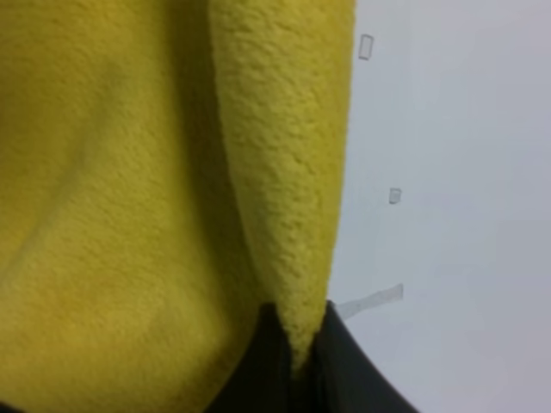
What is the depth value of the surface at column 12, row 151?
Roughly 14.9 cm.

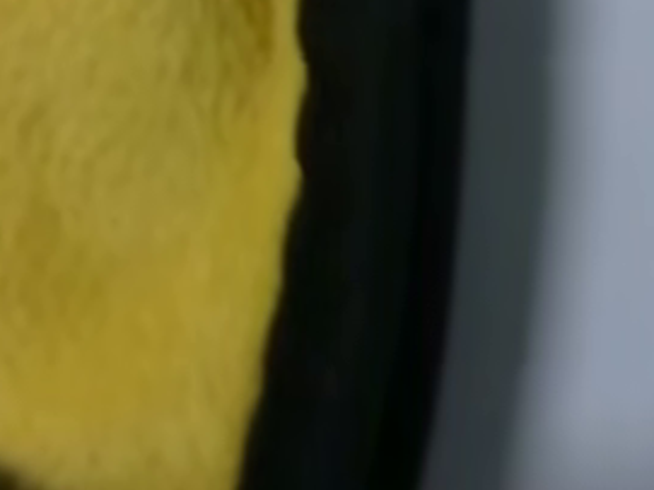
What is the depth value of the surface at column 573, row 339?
Roughly 13.5 cm.

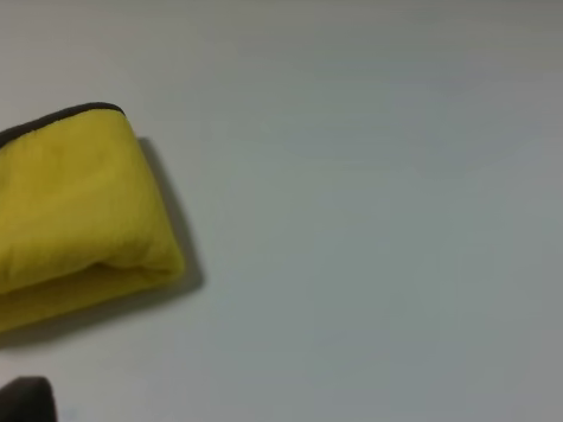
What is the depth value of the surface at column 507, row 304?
Roughly 44.4 cm.

